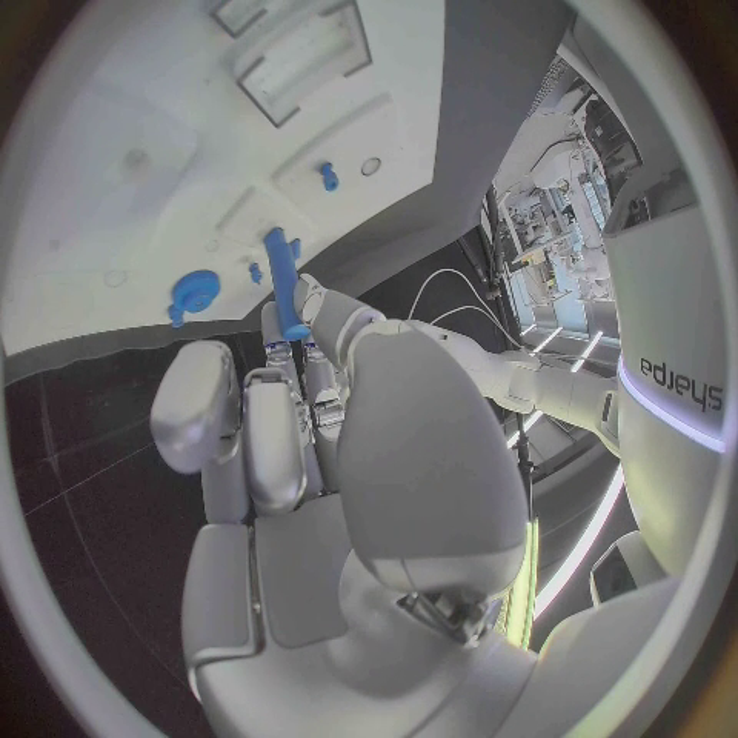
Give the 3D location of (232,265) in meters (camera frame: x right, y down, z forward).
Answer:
(-0.159, -0.102, 0.216)

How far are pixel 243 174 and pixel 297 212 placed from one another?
0.078 m

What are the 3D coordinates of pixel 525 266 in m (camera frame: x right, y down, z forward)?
(2.773, -1.399, 2.752)

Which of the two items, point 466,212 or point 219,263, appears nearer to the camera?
point 219,263

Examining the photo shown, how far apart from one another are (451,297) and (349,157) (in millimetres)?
616

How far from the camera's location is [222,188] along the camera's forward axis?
0.120 m

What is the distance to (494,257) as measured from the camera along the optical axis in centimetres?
59.4

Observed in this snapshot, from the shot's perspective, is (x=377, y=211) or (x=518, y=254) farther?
(x=518, y=254)

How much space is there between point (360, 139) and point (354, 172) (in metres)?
0.038

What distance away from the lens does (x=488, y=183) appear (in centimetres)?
30.9

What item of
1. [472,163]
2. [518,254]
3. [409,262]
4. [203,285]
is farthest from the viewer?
[518,254]

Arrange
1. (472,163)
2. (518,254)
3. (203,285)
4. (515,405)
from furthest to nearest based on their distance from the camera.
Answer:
1. (518,254)
2. (515,405)
3. (472,163)
4. (203,285)

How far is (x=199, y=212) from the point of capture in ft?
0.409

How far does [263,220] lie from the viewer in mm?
178

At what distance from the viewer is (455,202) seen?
34.8 centimetres

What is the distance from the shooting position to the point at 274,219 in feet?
0.604

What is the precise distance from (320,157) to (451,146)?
0.173 metres

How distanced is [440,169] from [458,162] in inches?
1.27

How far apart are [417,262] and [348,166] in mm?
570

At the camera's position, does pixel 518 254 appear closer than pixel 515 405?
No

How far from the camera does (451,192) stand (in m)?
0.306

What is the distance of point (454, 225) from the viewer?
0.471 metres

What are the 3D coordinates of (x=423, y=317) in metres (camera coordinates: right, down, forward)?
(0.214, -0.144, 0.702)
